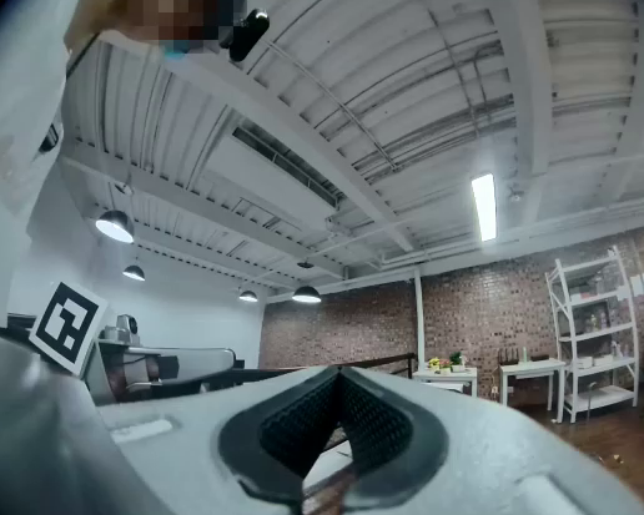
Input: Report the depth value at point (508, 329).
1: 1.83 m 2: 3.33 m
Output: 1
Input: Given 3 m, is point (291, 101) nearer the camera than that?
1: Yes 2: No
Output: 1
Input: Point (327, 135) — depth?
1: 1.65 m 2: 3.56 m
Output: 1
